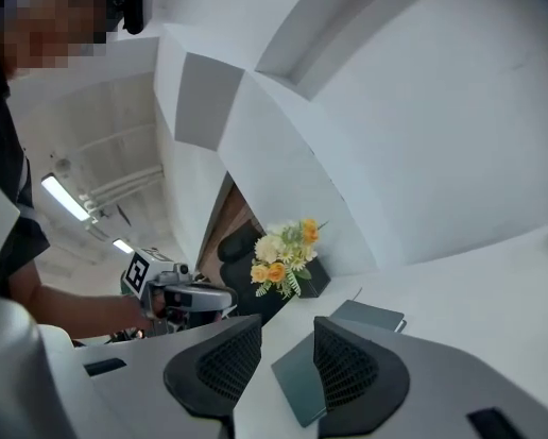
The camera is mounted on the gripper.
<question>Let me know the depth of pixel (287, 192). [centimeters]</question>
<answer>50.2 cm</answer>
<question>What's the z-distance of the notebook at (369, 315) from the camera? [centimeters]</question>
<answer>22.9 cm</answer>
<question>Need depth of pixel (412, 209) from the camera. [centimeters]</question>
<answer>38.2 cm</answer>
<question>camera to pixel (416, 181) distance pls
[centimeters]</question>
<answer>35.4 cm</answer>
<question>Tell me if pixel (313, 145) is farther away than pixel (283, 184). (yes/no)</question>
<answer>No</answer>
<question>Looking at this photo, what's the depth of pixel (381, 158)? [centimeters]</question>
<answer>40.8 cm</answer>
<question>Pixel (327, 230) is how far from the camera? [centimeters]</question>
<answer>43.8 cm</answer>
